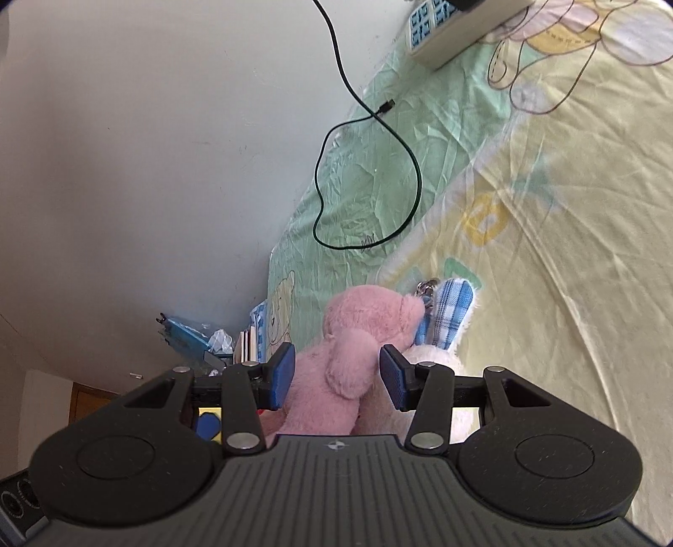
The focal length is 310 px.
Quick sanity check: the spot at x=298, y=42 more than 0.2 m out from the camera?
Yes
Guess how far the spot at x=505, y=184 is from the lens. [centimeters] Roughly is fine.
~18 cm
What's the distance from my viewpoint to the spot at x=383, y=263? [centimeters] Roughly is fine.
~29 cm
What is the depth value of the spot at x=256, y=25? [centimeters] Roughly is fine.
~32 cm
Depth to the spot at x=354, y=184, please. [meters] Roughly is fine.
~0.40 m
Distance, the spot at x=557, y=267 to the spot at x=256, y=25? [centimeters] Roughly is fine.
~45 cm
